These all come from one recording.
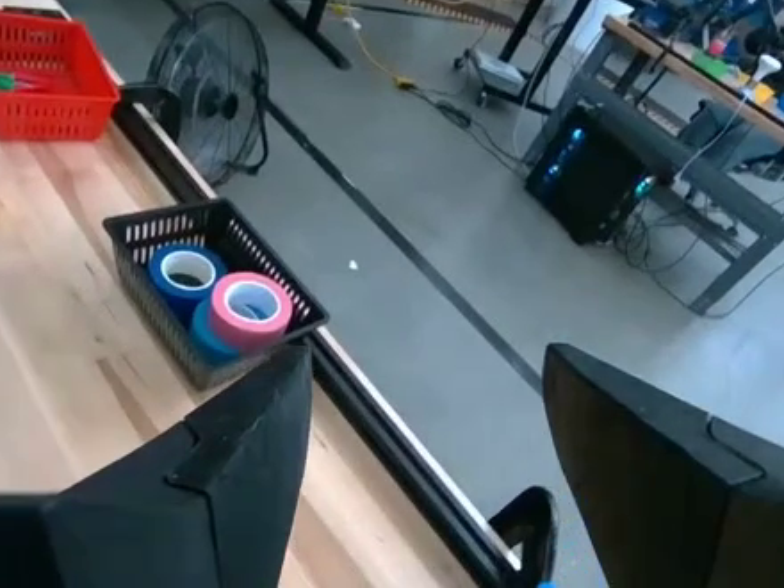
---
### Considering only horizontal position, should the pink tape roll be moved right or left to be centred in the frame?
right

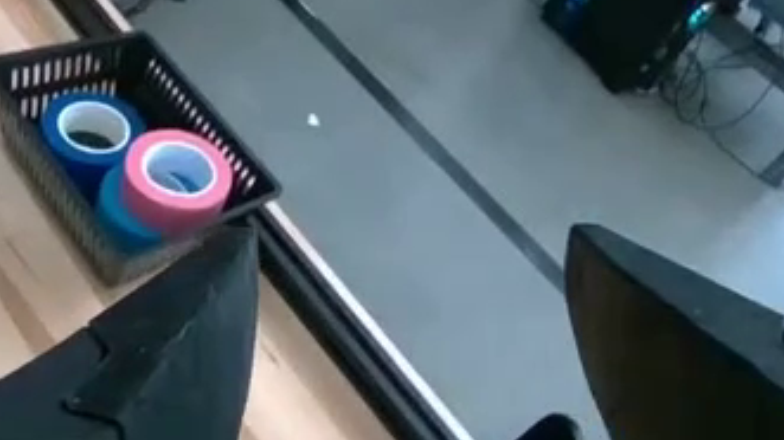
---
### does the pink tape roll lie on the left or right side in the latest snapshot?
left

